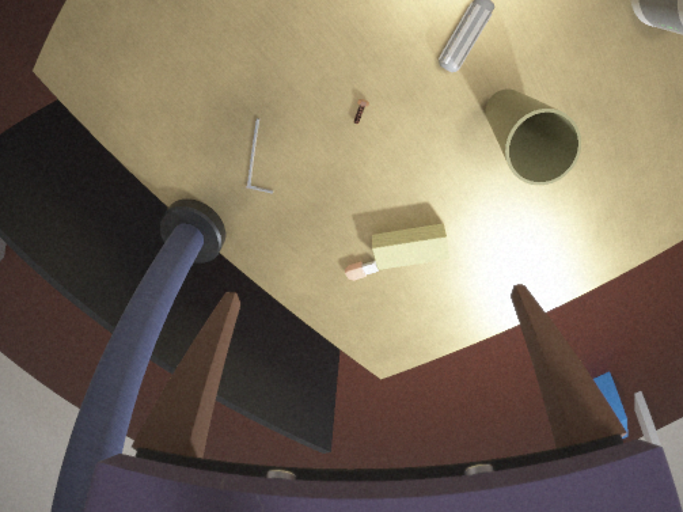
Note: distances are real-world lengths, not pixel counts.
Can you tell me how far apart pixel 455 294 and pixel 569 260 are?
0.561 ft

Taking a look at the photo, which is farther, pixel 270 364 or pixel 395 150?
pixel 270 364

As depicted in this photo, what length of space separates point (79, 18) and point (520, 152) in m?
0.49

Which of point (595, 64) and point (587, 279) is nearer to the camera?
point (595, 64)

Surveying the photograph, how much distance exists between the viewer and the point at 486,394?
1.97m

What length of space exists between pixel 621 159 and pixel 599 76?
0.11 meters

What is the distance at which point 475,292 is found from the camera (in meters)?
0.48

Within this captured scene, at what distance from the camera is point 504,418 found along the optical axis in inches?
86.50

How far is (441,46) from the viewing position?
285 mm

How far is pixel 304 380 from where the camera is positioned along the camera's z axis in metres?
0.66

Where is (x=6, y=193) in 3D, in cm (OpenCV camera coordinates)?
(-45.5, -8.9, 33.3)

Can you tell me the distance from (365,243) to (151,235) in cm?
34.9

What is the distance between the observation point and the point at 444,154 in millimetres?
356

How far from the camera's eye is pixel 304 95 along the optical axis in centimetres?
33.0

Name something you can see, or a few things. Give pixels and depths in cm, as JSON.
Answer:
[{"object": "bottle", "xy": [675, 18], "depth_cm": 16.1}, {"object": "cup", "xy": [535, 139], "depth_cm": 29.3}, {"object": "screwdriver", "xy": [470, 27], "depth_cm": 25.4}, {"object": "plug", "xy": [360, 269], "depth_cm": 45.2}, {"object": "hex key", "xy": [251, 160], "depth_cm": 37.7}, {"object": "block", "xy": [410, 246], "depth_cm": 40.3}]

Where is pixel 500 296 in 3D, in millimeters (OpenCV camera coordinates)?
(228, 58, 479)

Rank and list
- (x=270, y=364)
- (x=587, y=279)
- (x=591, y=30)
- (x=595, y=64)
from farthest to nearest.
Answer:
(x=270, y=364)
(x=587, y=279)
(x=595, y=64)
(x=591, y=30)

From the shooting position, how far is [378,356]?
0.59 metres
